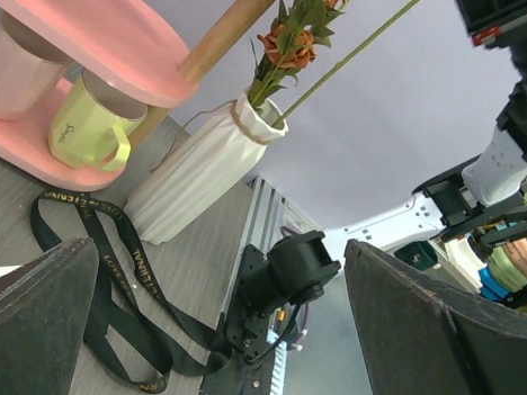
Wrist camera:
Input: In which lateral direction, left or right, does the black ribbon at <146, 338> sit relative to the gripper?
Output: It's left for the black ribbon at <146, 338>.
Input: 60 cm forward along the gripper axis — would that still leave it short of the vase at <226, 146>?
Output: Nope.
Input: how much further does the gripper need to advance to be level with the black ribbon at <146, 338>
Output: Approximately 111 mm.
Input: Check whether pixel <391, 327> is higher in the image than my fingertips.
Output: Nope.
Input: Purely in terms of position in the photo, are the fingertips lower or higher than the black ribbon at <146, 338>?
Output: The fingertips are higher in the photo.
